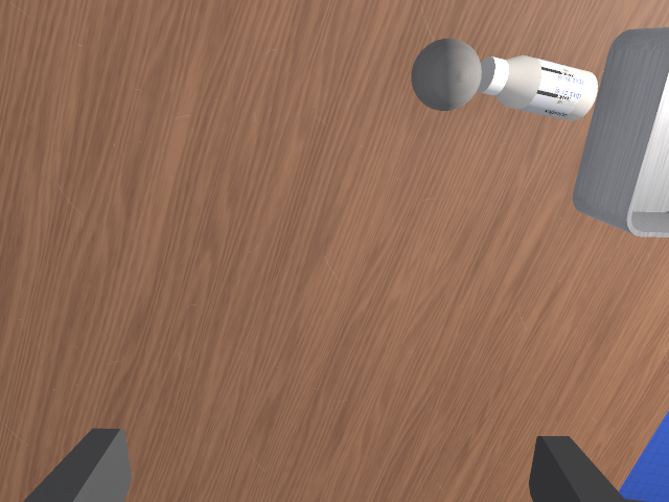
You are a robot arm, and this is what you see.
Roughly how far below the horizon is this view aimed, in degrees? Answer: Roughly 65 deg
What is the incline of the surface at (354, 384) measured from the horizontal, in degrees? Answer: Roughly 0 deg
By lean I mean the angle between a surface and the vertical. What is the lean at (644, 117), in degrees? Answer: Roughly 0 deg
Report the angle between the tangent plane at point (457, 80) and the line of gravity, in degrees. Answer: Roughly 82 deg
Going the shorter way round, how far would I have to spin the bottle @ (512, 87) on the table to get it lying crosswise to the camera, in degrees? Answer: Roughly 12 deg
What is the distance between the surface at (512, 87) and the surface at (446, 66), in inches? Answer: Roughly 2.8 inches
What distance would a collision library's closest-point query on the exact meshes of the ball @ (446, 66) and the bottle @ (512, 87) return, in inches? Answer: Roughly 0.4 inches
